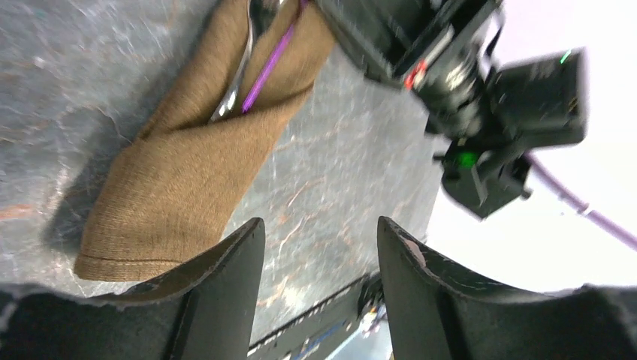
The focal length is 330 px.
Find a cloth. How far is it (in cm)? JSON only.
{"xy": [182, 174], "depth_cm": 17.8}
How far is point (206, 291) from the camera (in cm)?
7.5
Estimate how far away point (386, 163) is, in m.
0.477
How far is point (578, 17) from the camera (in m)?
0.703
